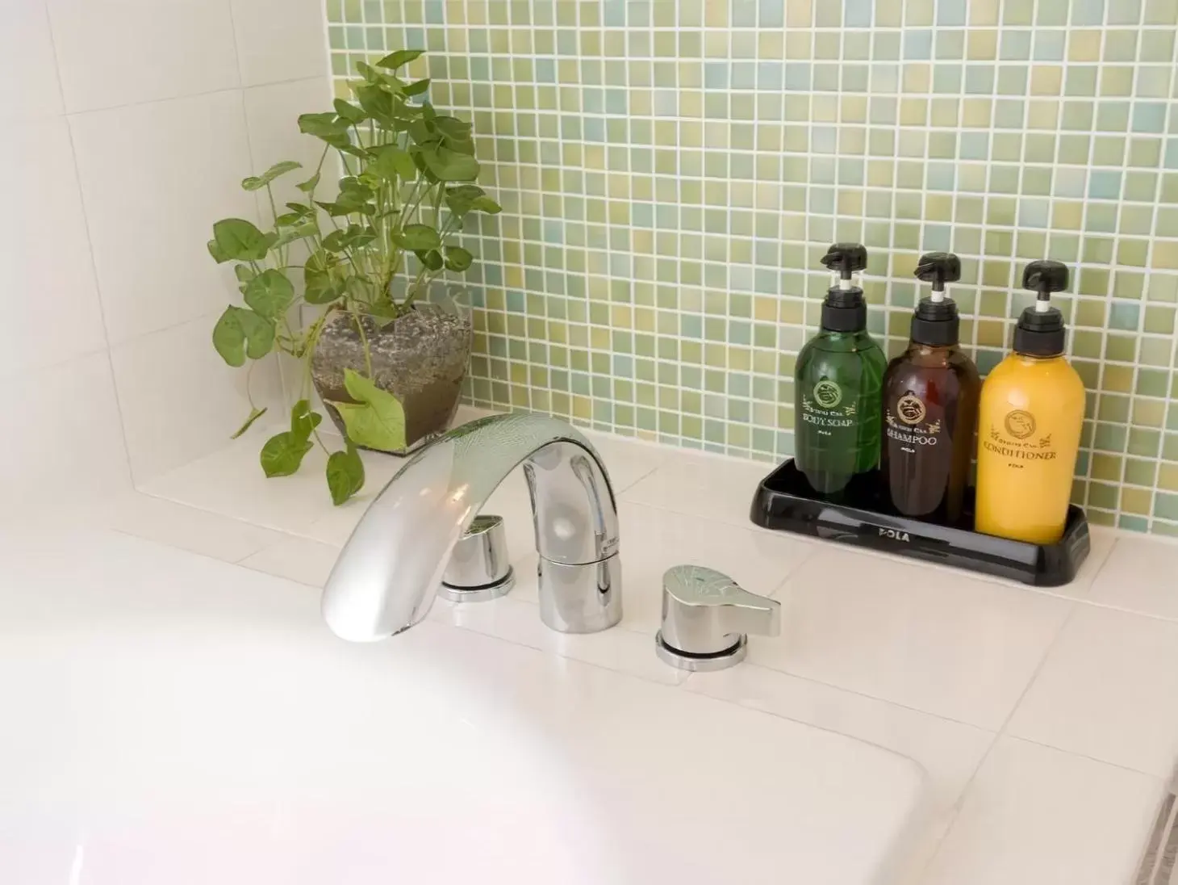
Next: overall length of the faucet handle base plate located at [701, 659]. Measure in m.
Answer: About 0.059 m.
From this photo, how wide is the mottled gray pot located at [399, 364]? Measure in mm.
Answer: Roughly 127 mm.
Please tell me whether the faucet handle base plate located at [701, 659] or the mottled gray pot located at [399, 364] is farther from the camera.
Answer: The mottled gray pot is deeper.
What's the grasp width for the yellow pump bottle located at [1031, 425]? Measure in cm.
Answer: Roughly 7.1 cm.
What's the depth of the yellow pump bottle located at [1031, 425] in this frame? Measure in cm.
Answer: Somewhere near 132.3 cm.
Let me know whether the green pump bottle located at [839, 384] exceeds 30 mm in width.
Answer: Yes.
